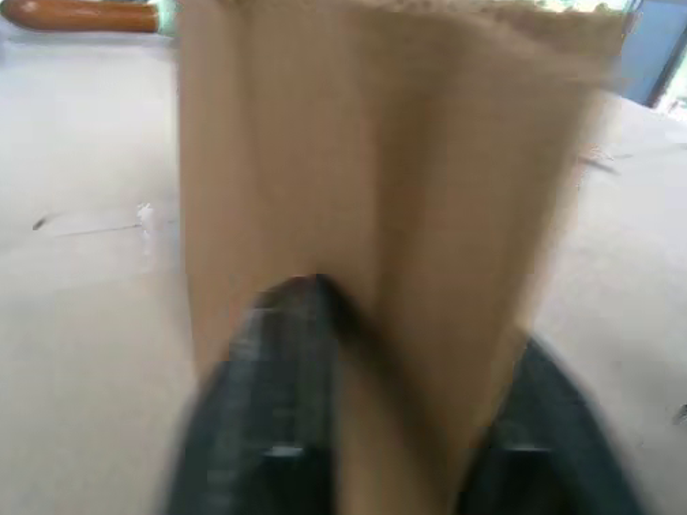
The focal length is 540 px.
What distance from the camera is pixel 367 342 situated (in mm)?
83

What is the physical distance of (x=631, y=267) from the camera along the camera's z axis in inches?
12.62

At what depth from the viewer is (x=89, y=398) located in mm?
174

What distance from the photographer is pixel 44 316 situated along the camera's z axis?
0.202 metres

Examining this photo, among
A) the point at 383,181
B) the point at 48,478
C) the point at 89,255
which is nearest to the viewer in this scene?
the point at 383,181

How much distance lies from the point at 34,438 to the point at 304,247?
0.400ft

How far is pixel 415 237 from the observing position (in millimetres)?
71

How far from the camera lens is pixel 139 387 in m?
0.181

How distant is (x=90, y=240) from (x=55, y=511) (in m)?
0.136

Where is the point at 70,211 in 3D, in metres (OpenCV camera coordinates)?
(-0.137, -0.023, 0.262)

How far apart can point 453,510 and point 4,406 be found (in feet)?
0.513

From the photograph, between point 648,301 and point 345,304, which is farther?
point 648,301

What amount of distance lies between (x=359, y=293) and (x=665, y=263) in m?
0.315

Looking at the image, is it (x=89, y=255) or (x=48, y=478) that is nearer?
(x=48, y=478)

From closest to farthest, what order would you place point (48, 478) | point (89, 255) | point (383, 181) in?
1. point (383, 181)
2. point (48, 478)
3. point (89, 255)

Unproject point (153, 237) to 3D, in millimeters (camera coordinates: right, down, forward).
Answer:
(-90, -10, 252)

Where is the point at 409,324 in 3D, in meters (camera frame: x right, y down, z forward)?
(0.009, 0.009, 0.074)

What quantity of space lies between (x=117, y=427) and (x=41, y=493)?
28 millimetres

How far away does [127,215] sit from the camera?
0.265 m

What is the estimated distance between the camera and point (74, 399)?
17.2cm

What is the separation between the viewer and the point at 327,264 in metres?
0.089

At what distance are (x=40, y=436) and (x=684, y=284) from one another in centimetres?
33.0

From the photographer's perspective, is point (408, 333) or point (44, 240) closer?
point (408, 333)
